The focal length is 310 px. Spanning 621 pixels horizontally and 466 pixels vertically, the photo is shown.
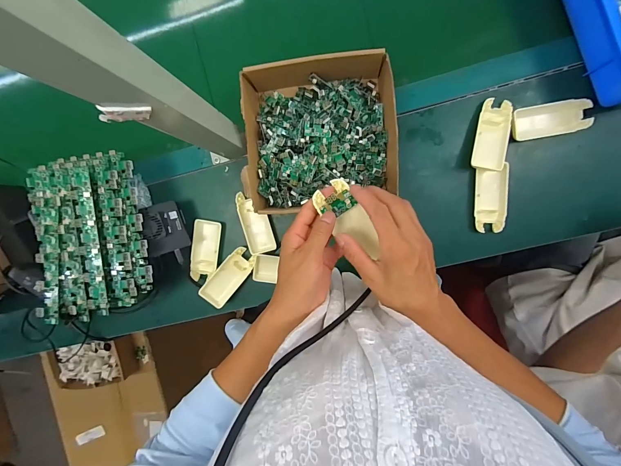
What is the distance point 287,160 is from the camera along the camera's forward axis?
0.47m

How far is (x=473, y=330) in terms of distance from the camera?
304mm

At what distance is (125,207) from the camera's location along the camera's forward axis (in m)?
0.45

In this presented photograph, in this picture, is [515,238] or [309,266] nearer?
[309,266]

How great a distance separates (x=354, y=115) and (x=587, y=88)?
34.3 centimetres

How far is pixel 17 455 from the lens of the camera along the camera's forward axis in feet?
5.09

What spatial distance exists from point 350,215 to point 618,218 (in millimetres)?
452

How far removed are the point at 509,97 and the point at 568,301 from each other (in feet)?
1.30

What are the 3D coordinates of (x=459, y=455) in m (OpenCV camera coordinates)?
(0.074, 0.111, 0.156)

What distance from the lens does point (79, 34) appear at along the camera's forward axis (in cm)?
17.7

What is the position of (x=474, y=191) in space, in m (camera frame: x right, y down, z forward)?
(0.253, -0.064, 0.482)

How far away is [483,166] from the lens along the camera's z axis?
0.46 metres

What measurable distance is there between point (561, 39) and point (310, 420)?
63.5cm

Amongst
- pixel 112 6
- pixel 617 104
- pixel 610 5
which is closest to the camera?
pixel 610 5

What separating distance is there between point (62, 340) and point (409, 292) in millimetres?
670

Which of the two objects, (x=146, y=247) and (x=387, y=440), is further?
(x=146, y=247)

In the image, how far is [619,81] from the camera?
0.41 metres

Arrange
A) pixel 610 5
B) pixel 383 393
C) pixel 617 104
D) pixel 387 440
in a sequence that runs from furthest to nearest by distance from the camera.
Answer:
pixel 617 104
pixel 610 5
pixel 383 393
pixel 387 440

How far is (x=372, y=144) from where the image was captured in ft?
1.55

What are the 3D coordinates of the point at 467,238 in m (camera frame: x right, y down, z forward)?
(0.250, 0.009, 0.497)

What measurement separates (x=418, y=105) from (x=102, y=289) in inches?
21.55

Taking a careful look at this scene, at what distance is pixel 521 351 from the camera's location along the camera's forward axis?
0.61 meters

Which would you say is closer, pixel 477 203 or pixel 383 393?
pixel 383 393
